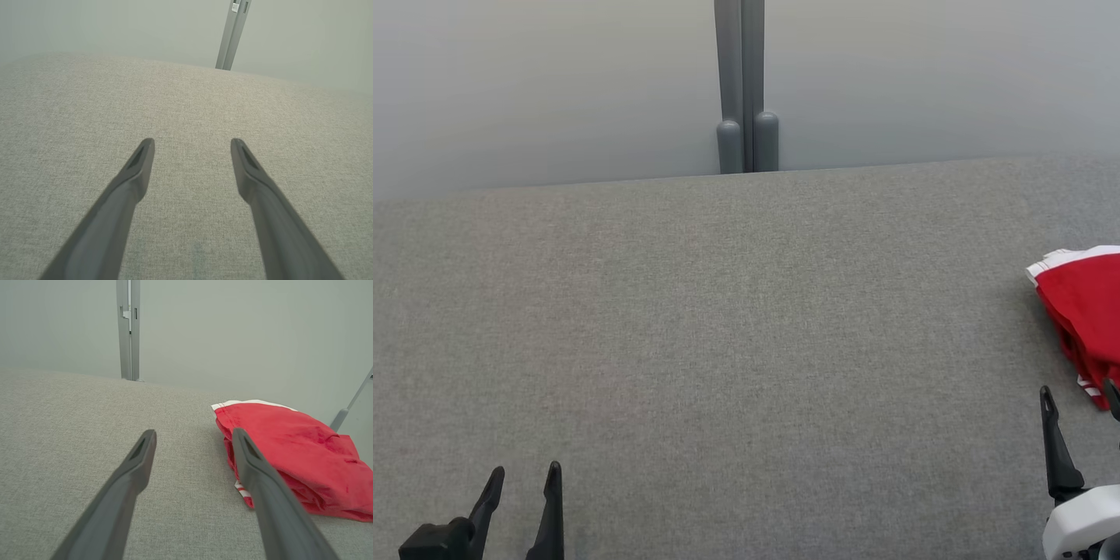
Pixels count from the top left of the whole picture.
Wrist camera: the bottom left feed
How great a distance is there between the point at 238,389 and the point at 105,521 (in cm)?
82.3

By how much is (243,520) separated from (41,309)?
88.5 centimetres

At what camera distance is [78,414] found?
0.308 metres

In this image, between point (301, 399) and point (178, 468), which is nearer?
point (178, 468)

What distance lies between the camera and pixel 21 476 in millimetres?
208

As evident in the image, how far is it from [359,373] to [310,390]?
0.200 meters

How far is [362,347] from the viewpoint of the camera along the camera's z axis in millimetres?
710

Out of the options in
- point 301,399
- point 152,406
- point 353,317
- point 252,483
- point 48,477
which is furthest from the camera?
point 301,399

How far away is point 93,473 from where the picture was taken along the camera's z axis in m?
0.224

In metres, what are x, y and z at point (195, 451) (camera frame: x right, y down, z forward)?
(0.013, 0.045, 0.277)

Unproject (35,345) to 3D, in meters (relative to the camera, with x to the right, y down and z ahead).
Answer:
(-0.592, -0.290, 0.730)

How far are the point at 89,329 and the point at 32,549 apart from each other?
0.729 meters

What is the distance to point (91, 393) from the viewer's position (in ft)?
1.229

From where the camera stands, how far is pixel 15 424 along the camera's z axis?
27.3 centimetres

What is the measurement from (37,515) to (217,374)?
2.386 feet

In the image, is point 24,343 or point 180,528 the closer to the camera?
point 180,528

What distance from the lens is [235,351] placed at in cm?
74.0

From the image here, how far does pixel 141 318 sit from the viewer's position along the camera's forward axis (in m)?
0.683

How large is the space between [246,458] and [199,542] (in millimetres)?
143

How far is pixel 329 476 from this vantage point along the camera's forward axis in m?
0.200

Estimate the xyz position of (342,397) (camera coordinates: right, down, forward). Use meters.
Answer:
(0.689, -0.100, 0.827)

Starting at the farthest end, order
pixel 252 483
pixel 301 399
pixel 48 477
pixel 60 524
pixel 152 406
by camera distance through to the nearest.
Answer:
pixel 301 399 → pixel 152 406 → pixel 48 477 → pixel 60 524 → pixel 252 483
